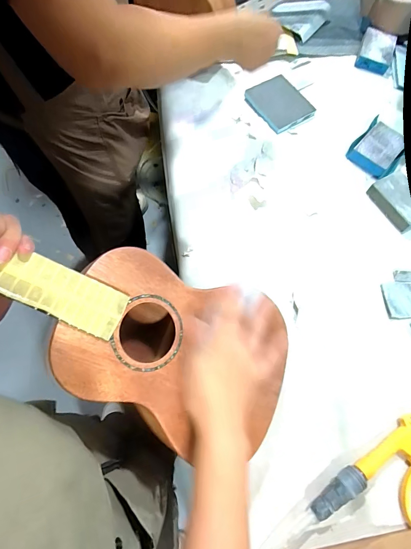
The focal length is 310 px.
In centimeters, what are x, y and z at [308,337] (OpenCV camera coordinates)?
(15.6, 9.4, 47.2)

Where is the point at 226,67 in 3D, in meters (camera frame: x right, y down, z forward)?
(0.046, -0.449, 0.680)

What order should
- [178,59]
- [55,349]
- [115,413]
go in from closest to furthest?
1. [55,349]
2. [178,59]
3. [115,413]

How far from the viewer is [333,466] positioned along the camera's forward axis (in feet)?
1.331

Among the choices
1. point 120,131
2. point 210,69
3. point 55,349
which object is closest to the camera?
point 55,349

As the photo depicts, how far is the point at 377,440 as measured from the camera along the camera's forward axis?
0.418 metres

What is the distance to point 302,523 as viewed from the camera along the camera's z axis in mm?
377

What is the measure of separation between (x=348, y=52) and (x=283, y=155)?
34.4cm

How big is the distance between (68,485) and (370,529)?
37.8 cm

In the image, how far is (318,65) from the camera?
702mm

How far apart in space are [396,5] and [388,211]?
48.9cm

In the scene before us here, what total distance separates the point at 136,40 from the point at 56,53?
3.47 inches

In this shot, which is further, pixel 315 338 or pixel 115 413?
pixel 115 413

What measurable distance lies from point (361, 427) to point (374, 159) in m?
0.463

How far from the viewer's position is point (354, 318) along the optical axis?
1.591ft

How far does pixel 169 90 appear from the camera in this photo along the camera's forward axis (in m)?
0.630

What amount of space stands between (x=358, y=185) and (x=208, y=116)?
32.2cm

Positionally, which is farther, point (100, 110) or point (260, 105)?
point (260, 105)

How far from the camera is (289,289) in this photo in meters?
0.499

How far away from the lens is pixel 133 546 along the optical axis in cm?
35.1

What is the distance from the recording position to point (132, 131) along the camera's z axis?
0.655m

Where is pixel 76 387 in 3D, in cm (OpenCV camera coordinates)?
(-11.3, 9.9, 27.4)

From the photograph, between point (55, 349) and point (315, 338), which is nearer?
point (55, 349)
